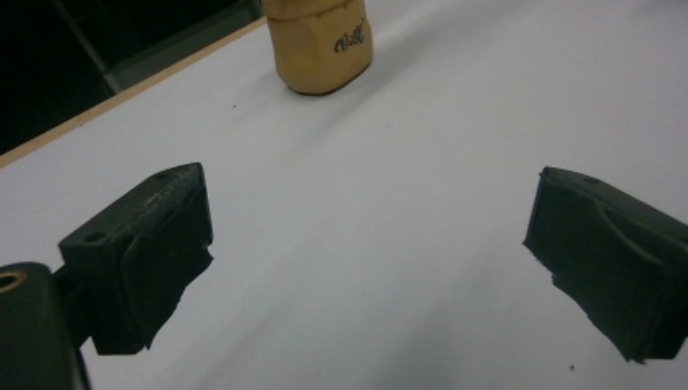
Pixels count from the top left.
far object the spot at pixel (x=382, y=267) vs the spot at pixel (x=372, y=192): the spot at pixel (x=372, y=192)
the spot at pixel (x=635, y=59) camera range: 229 millimeters
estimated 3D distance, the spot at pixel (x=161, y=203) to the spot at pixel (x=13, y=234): 248 millimeters
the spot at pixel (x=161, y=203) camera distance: 77 millimeters
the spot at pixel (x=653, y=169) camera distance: 165 millimeters
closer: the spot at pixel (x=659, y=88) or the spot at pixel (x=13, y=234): the spot at pixel (x=659, y=88)
